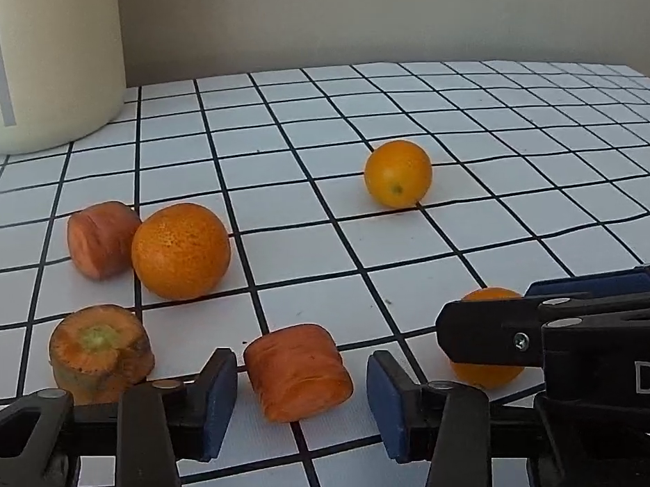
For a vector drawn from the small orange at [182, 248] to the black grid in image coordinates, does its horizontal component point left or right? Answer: right
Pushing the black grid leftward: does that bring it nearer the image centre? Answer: yes
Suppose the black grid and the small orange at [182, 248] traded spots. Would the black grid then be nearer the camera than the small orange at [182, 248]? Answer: yes
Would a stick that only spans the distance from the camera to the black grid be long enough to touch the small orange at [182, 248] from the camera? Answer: yes
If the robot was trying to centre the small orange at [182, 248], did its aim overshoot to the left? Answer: no
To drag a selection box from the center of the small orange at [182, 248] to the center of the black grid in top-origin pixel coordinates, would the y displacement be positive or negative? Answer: negative
